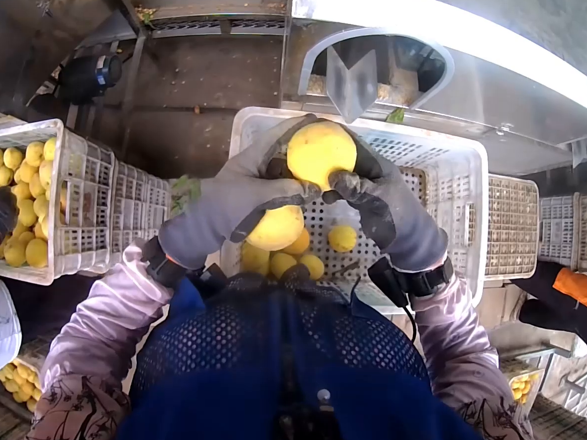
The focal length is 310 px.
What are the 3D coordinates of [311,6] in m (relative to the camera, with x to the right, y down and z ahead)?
(0.018, -0.212, 0.249)

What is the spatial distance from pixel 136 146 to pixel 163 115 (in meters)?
0.260

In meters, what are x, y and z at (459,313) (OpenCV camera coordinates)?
(0.200, 0.114, 0.319)

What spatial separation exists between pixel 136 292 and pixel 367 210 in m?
0.261

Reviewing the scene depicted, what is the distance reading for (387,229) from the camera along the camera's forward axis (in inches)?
12.73

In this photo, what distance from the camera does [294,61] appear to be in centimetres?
35.4

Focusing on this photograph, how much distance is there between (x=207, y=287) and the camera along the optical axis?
31.0 centimetres

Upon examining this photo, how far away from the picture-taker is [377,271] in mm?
368

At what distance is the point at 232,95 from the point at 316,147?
139.2cm

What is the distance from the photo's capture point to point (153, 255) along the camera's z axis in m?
0.288

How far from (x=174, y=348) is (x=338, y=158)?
0.788 feet

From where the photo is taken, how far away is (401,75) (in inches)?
18.42

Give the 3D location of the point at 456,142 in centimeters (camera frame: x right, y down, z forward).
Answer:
(34.9, -16.3, 57.0)

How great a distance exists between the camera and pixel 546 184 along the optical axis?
3.779 ft

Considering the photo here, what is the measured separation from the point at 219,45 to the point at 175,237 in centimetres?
160.1

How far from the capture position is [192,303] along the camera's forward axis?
30.3cm

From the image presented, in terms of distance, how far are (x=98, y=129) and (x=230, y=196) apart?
3.569 feet

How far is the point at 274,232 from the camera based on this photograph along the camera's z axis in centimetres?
31.7
